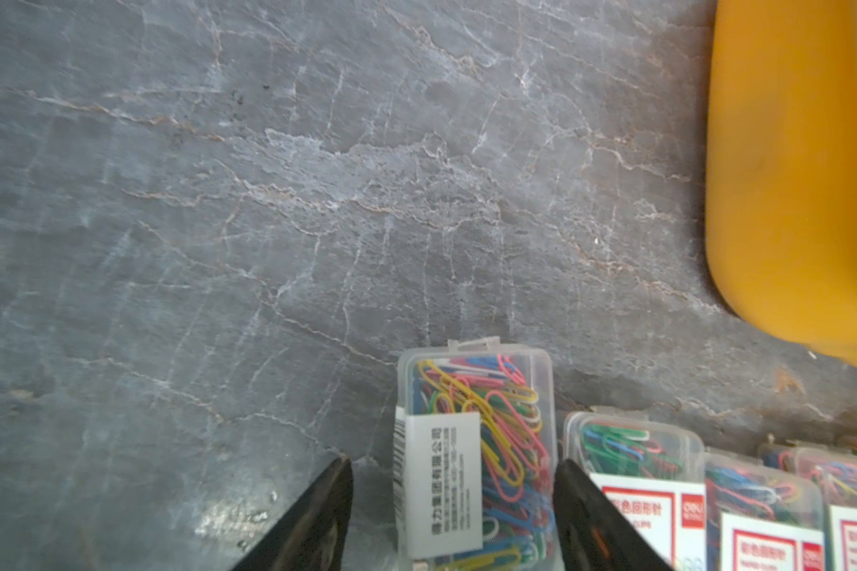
Quick one: lateral offset from the jaws to the yellow storage box @ (x=811, y=113), in inches?
Answer:
4.9 inches right
From the hand camera, give the yellow storage box @ (x=811, y=113)'s vertical offset from the gripper centerline. Give it in inches.
Answer:
3.5 inches up
How far in front of the tool tip does the yellow storage box @ (x=811, y=113) sit along the gripper's axis, ignoring sideways offset, in inches?
Answer:
about 2.5 inches
